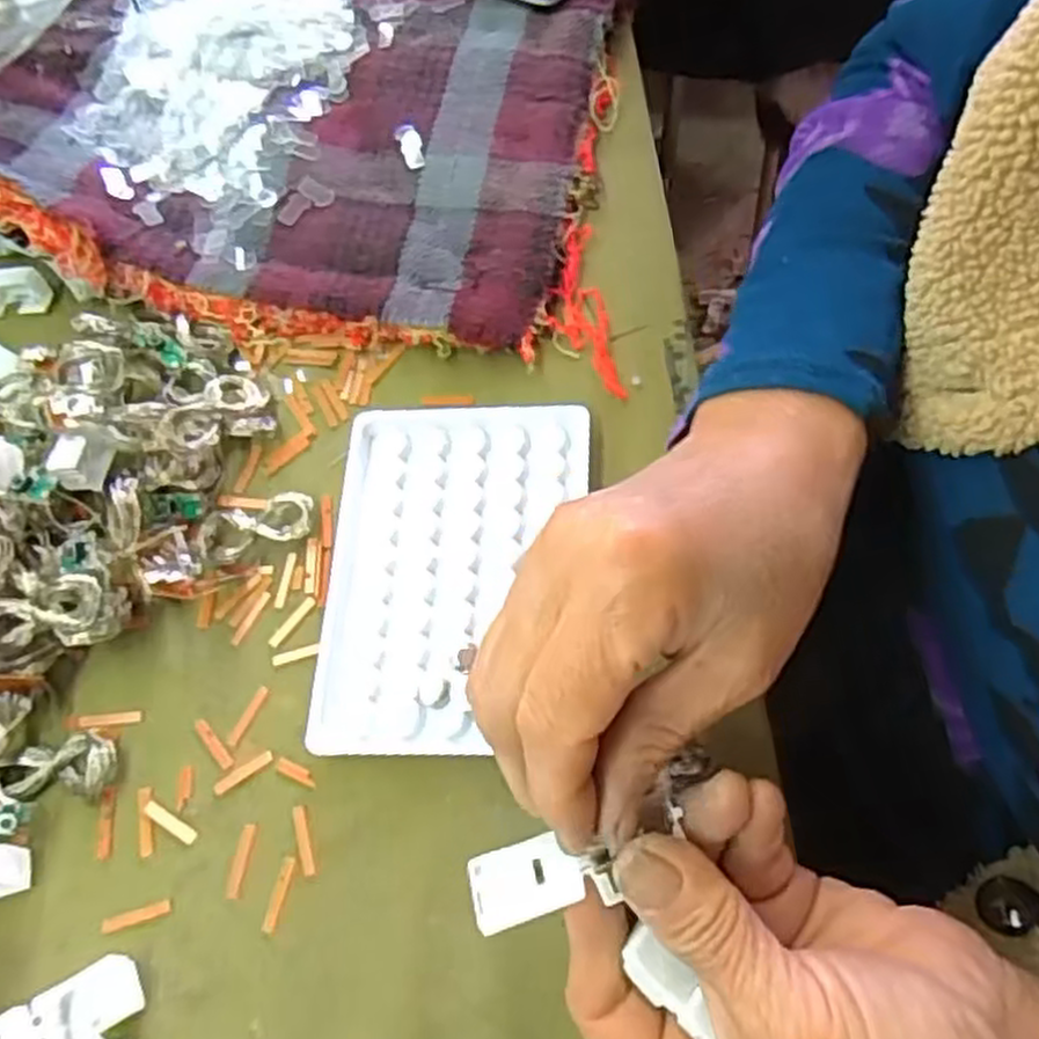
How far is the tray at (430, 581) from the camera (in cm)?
32.1
